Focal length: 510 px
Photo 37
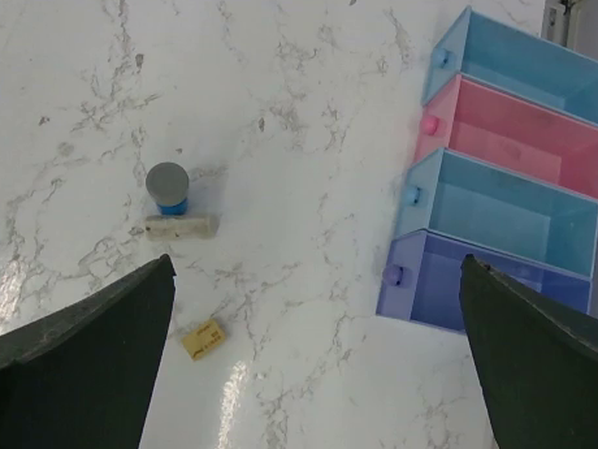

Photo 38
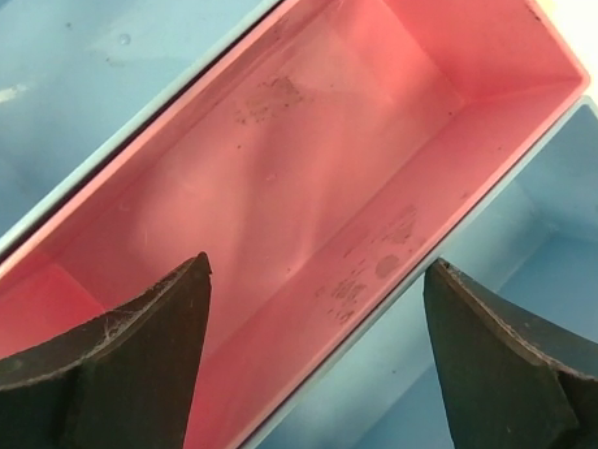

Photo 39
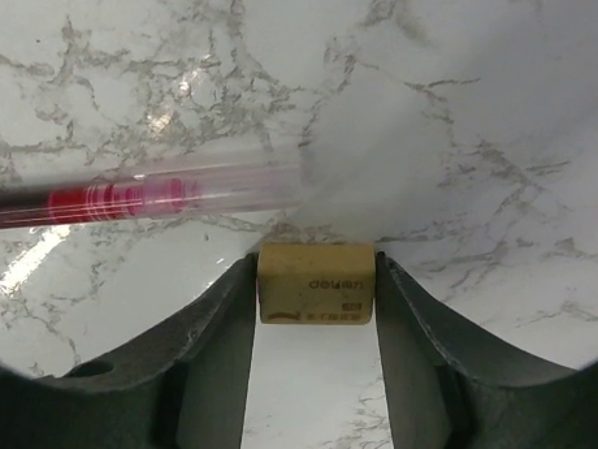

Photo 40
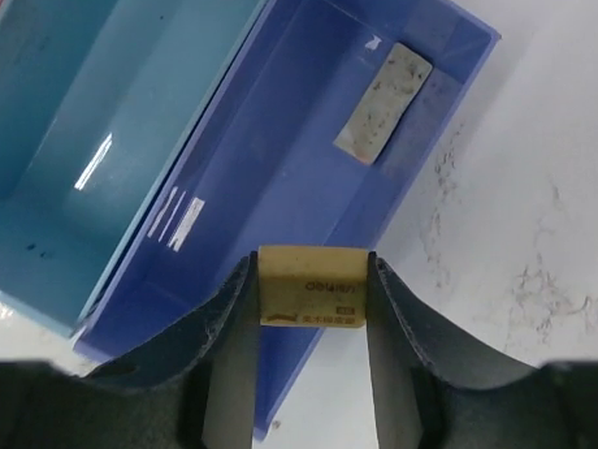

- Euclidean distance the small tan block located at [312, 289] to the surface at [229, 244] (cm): 11.3
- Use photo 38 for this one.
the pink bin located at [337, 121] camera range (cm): 19.6
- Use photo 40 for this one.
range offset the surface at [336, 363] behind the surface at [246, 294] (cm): 14.5
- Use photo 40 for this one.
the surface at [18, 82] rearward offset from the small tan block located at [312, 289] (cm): 5.8
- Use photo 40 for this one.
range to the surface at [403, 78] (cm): 22.5
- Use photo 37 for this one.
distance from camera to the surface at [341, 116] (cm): 50.3
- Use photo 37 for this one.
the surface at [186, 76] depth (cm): 48.1
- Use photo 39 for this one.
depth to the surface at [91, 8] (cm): 10.8
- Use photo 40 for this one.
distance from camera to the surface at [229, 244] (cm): 24.8
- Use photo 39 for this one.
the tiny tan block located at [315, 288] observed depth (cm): 14.1
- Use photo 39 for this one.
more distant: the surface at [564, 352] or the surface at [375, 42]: surface at [564, 352]
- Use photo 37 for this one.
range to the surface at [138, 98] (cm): 46.9
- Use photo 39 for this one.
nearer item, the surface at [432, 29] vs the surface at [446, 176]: surface at [432, 29]
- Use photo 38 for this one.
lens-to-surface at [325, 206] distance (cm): 20.2
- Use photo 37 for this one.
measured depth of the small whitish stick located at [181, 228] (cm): 44.2
